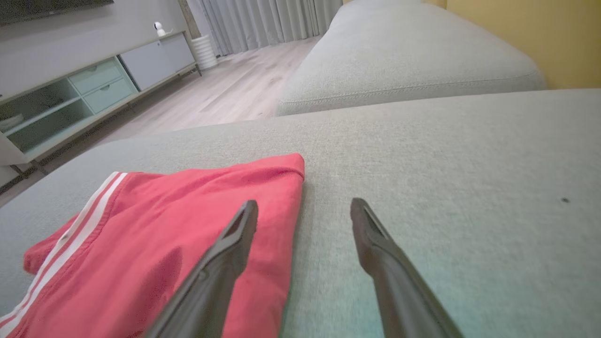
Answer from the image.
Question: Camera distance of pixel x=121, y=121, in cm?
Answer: About 204.1 cm from the camera.

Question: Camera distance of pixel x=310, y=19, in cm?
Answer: About 305.3 cm from the camera.

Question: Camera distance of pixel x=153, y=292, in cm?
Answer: About 13.1 cm from the camera.

